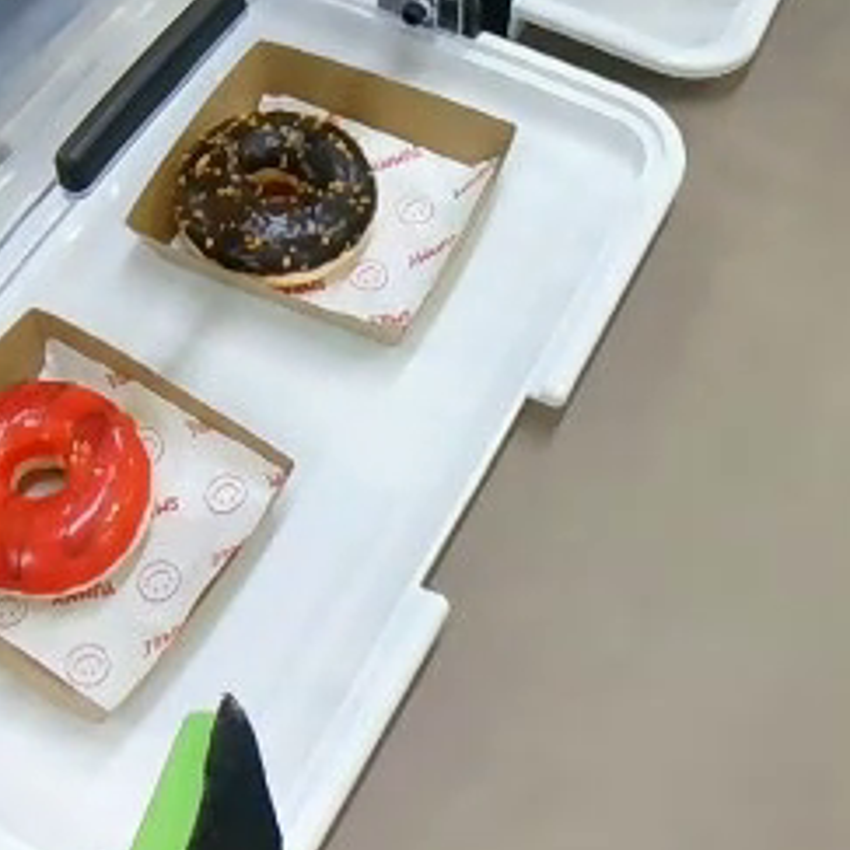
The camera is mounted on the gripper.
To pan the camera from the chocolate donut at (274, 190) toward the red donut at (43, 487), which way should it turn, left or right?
Left.
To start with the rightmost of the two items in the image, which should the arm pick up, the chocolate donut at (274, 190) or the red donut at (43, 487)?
The chocolate donut.
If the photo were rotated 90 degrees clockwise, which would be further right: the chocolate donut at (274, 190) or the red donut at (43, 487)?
The chocolate donut.
